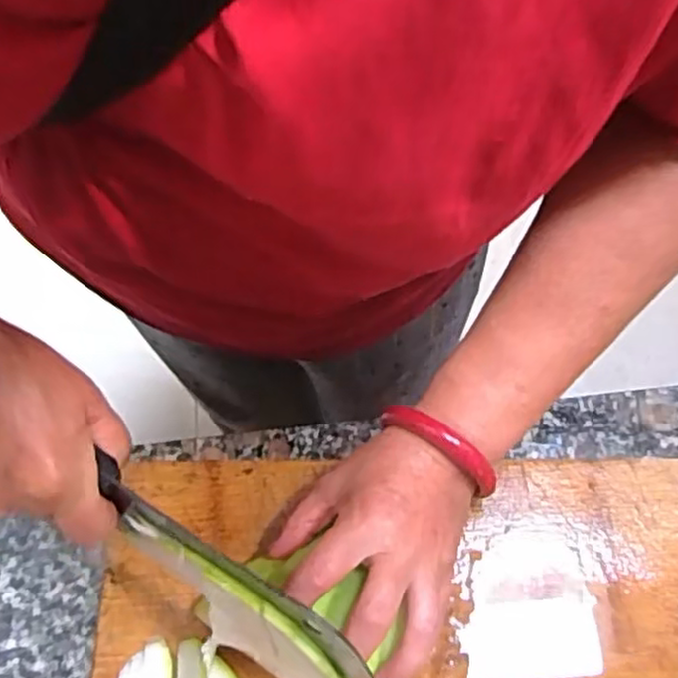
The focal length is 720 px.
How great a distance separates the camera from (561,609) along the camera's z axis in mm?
392

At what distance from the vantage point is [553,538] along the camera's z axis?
409 millimetres

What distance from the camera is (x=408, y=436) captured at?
0.373 metres

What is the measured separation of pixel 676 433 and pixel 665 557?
0.282 feet

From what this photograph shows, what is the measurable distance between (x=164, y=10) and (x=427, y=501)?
0.774 ft

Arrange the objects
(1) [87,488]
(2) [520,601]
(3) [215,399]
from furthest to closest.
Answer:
(3) [215,399] > (2) [520,601] > (1) [87,488]

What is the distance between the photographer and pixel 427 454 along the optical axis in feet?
1.210

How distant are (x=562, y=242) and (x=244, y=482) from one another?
23.0 centimetres

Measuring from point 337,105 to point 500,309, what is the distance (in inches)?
7.07

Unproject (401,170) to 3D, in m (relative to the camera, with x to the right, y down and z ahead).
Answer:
(0.021, -0.055, 0.250)

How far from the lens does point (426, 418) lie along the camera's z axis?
0.377 metres

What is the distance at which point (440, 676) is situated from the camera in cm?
38.0

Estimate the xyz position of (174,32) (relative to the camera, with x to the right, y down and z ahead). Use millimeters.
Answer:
(-47, -88, 230)

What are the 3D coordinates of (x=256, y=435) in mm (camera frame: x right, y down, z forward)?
(-53, 65, 472)

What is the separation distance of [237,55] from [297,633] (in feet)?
0.709

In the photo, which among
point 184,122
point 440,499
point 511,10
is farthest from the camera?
point 440,499

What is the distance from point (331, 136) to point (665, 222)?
0.613ft

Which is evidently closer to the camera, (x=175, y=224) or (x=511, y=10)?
(x=511, y=10)

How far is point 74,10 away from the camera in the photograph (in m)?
0.219

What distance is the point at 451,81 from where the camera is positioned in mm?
225

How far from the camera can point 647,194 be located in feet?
1.100

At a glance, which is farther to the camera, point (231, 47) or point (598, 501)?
point (598, 501)
